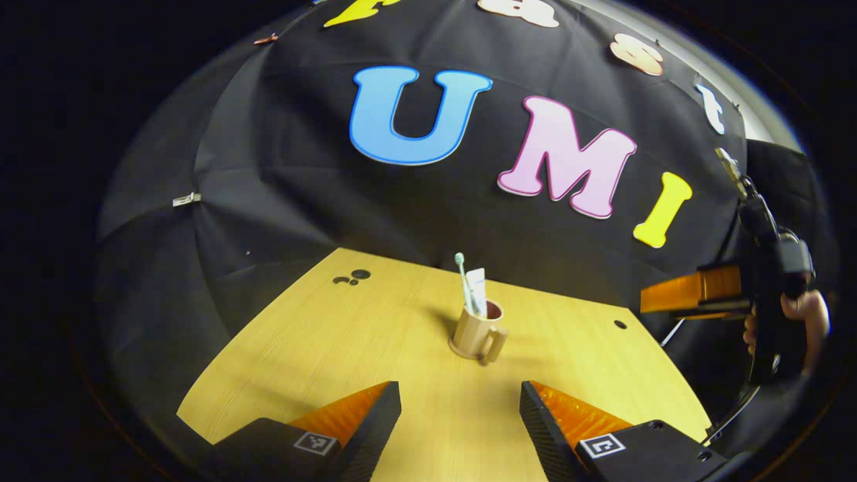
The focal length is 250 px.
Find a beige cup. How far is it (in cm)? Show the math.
Position in the image: (476, 342)
Opposite edges: (458, 320), (505, 340)
Apparent size = √((505 - 458)² + (340 - 320)²) = 51 px
Physical size ≈ 9.5 cm
Distance from the camera = focal length · physical size / apparent size = 250 · 9.5 / 51 = 46.6 cm
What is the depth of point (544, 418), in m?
0.10
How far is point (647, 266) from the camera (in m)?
0.69
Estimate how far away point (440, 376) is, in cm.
41.3
